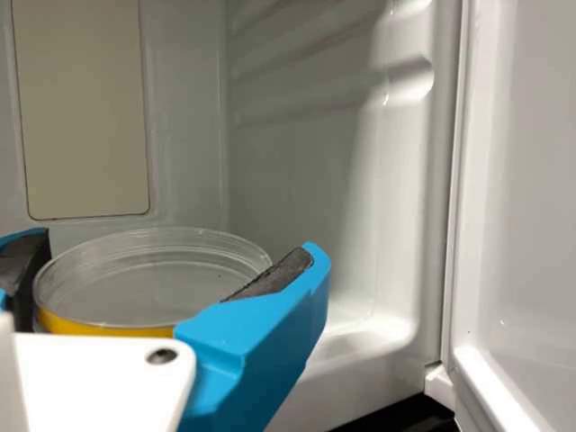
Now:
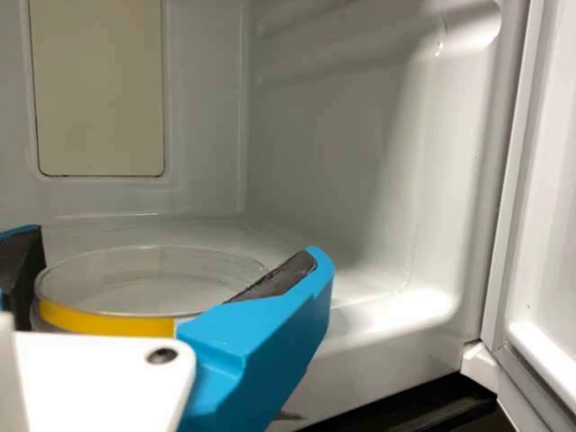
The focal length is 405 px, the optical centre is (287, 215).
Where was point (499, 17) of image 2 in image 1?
[431, 73]
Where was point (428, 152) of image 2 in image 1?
[383, 190]
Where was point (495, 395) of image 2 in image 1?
[453, 414]
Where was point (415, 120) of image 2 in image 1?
[370, 161]
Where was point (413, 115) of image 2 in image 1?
[368, 157]
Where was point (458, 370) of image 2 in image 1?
[422, 391]
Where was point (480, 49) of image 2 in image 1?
[418, 100]
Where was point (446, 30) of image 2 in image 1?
[391, 82]
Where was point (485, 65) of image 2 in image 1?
[423, 115]
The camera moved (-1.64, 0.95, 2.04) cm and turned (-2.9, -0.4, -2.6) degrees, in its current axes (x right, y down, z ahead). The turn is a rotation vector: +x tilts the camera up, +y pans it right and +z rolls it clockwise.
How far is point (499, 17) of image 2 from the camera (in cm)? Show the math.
Same point in image 1: (431, 73)
Lens distortion: small
Corrected for the turn = (431, 73) rotated by (2.9, 0.4, 2.6) degrees = (444, 56)
Parallax in x = 444 − 499 = -55 px
Pixels from centre = 444 − 287 = 157 px
Depth = (focal length × move right − pixels from centre × move ahead) / parallax = (405 × (-1.64) − 157 × 2.04) / (-55) = (-664.2 − 320.28) / (-55) = -984.48 / (-55) = 17.9 cm
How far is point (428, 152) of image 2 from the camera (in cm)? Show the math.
Same point in image 1: (383, 190)
Lens distortion: small
Corrected for the turn = (383, 190) rotated by (2.9, 0.4, 2.6) degrees = (388, 174)
Parallax in x = 388 − 428 = -40 px
Pixels from centre = 388 − 287 = 101 px
Depth = (focal length × move right − pixels from centre × move ahead) / parallax = (405 × (-1.64) − 101 × 2.04) / (-40) = (-664.2 − 206.04) / (-40) = -870.24 / (-40) = 21.8 cm
